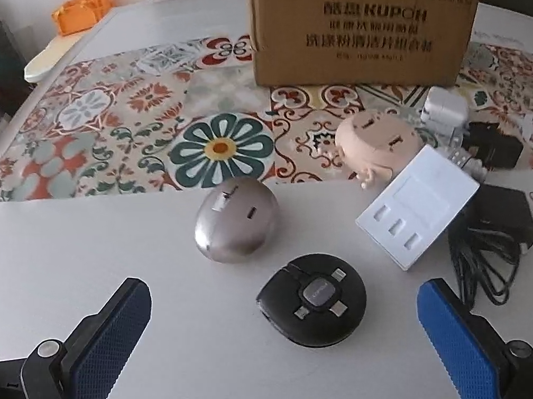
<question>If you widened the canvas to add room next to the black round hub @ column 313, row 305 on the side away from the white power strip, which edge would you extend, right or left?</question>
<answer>left</answer>
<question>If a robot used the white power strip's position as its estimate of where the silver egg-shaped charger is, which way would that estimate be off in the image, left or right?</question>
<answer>right</answer>
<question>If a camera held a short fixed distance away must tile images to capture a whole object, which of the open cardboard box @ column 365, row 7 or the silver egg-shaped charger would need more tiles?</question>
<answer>the open cardboard box</answer>
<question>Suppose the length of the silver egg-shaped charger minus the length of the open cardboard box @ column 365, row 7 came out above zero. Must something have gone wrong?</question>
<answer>yes</answer>
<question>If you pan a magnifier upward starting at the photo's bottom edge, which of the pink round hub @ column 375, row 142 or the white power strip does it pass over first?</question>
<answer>the white power strip</answer>
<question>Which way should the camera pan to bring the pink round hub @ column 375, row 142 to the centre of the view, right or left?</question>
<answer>right</answer>
